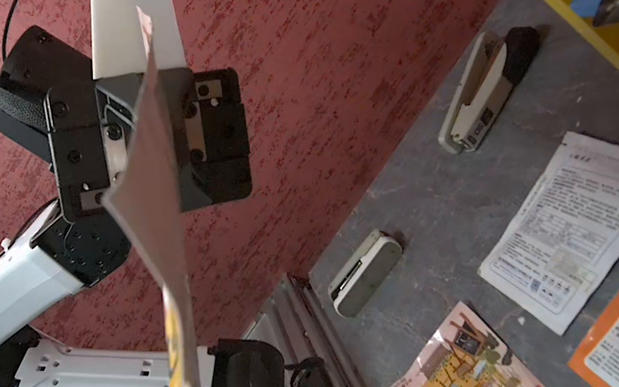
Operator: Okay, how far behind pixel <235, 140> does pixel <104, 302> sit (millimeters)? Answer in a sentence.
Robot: My estimate is 484 millimeters.
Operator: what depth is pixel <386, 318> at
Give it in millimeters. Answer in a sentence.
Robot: Its depth is about 575 millimeters.
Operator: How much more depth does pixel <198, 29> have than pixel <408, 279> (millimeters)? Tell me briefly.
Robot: 100 millimeters more distance.
